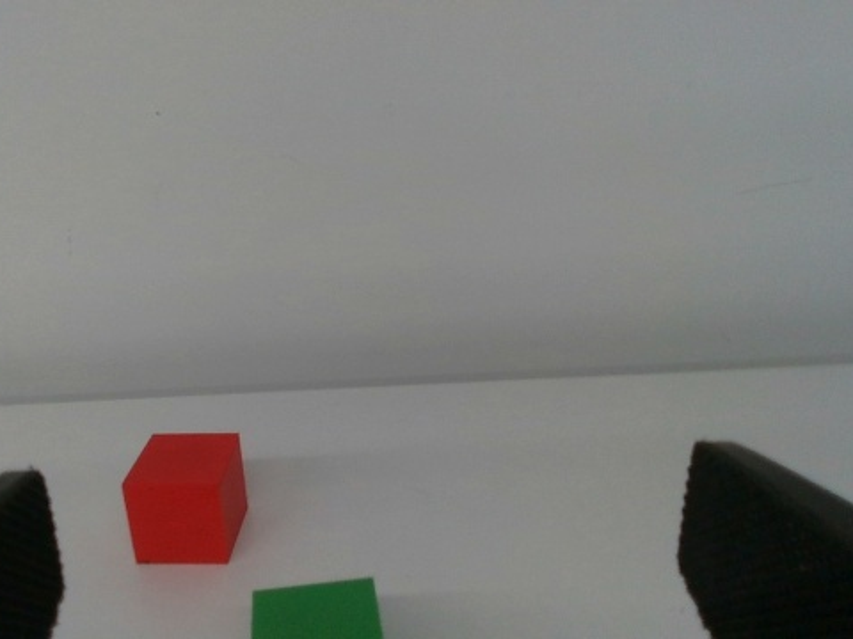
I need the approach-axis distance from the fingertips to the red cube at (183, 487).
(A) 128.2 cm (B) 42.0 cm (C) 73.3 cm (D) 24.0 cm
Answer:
D
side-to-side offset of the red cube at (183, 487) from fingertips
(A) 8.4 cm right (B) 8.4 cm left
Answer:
B
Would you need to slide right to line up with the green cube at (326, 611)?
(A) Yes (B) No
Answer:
B
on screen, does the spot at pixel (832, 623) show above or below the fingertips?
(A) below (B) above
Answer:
A
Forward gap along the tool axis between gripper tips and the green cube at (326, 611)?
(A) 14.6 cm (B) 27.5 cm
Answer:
A
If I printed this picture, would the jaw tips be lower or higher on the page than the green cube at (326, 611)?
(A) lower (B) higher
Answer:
B
